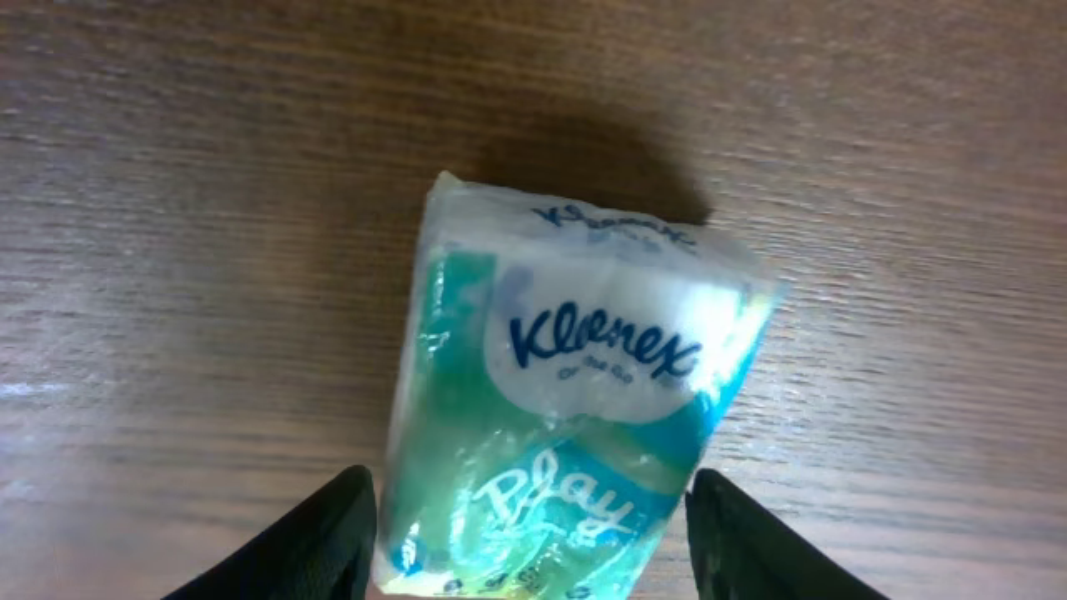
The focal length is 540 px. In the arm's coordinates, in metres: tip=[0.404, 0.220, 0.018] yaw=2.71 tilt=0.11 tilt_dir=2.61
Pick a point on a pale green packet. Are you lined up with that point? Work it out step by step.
Pale green packet: at (591, 309)
Spot straight below the gripper: (527, 496)
Offset right in the picture ≈ 0.008 m
Offset up in the picture ≈ 0.040 m
Picture right, in the arm's axes = (cos(yaw), sin(yaw)) = (cos(2.71), sin(2.71)) = (-0.908, 0.418)
Picture up, in the arm's axes = (-sin(yaw), cos(yaw)) = (-0.418, -0.908)
Move = offset right * picture right + offset up * picture up = 0.008 * (-0.908, 0.418) + 0.040 * (-0.418, -0.908) = (-0.024, -0.033) m
Target = tip + move = (0.404, 0.220) + (-0.024, -0.033) = (0.380, 0.187) m
Length of the move = sqrt((-0.024)^2 + (-0.033)^2) = 0.041 m
Lined up (within 0.02 m)? 0.041 >= 0.02, so no
